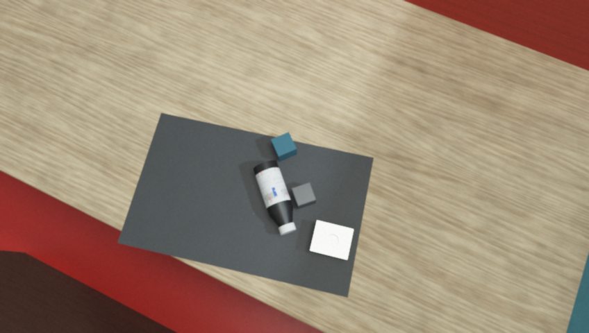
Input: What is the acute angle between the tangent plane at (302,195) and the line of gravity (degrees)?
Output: 90
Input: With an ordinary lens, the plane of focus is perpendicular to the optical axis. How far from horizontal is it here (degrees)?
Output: 15
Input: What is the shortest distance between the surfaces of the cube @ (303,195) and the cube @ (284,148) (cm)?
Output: 7
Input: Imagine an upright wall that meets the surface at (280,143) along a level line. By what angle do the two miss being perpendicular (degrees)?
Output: 0
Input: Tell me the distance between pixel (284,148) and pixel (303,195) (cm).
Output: 10
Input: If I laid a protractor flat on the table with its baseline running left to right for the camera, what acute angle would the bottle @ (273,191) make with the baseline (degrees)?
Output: 70
